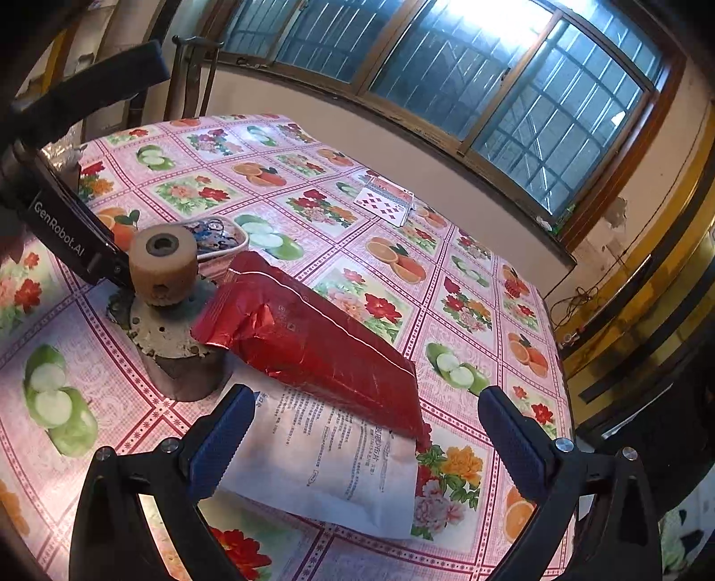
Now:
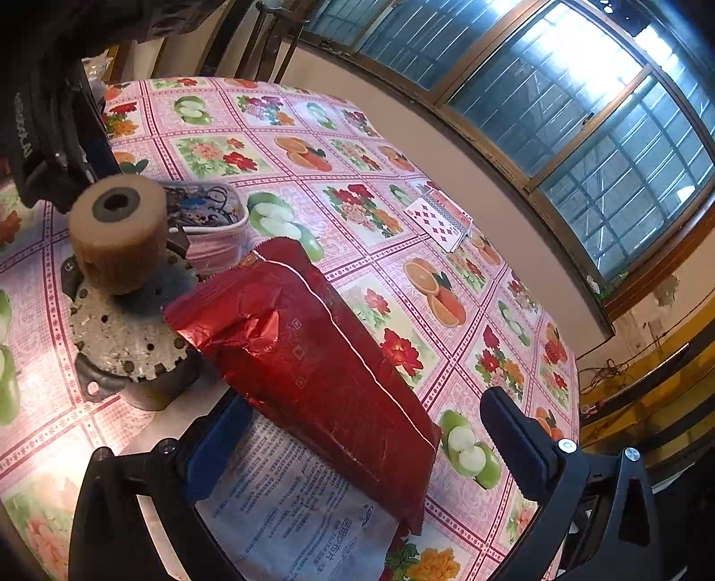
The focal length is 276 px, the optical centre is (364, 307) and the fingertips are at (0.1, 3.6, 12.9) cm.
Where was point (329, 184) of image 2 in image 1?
[288, 196]
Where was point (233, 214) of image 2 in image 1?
[236, 237]
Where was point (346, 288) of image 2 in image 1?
[329, 271]
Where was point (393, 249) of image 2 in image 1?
[354, 235]
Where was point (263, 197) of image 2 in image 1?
[244, 219]
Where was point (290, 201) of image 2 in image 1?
[265, 217]
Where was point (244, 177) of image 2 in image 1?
[223, 206]
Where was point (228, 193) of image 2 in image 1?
[222, 222]
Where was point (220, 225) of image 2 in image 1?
[231, 247]
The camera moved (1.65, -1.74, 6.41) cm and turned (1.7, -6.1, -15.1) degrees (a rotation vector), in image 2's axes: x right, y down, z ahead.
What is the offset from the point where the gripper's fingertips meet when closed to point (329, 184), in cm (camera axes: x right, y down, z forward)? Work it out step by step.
In image 1: (288, 196)
Lens distortion: small
Without the rotation = (288, 196) rotated by (-1.7, 6.1, 15.1) degrees = (348, 196)
Disparity in x = 348 - 329 = 19 px
Pixels from centre = 348 - 364 = -16 px
Depth = (focal length · move right - pixels from centre · move ahead) / disparity = (276 · 1.65 - (-16) · 6.41) / 19 = (455.4 - (-102.56)) / 19 = 557.96 / 19 = 29.4 cm
Right of the camera ≈ -4.1 cm
Down from the camera ≈ -14.2 cm
Offset = (right, down, depth) - fingertips = (-4.1, -14.2, 29.4) - (0.1, 3.6, 12.9) = (-4.2, -17.8, 16.5) cm
Would closing now pinch that exact spot? no
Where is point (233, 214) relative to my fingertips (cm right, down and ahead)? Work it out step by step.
In image 1: (236, 237)
Lens distortion: significant, but it mostly cancels in the depth
Without the rotation = (236, 237) rotated by (-1.7, 6.1, 15.1) degrees = (291, 222)
Disparity in x = 291 - 233 = 58 px
Pixels from centre = 291 - 364 = -73 px
Depth = (focal length · move right - pixels from centre · move ahead) / disparity = (276 · 1.65 - (-73) · 6.41) / 58 = (455.4 - (-467.93)) / 58 = 923.33 / 58 = 15.9 cm
Right of the camera ≈ -8.6 cm
Down from the camera ≈ -6.1 cm
Offset = (right, down, depth) - fingertips = (-8.6, -6.1, 15.9) - (0.1, 3.6, 12.9) = (-8.7, -9.7, 3.0) cm
Would closing now pinch that exact spot? no
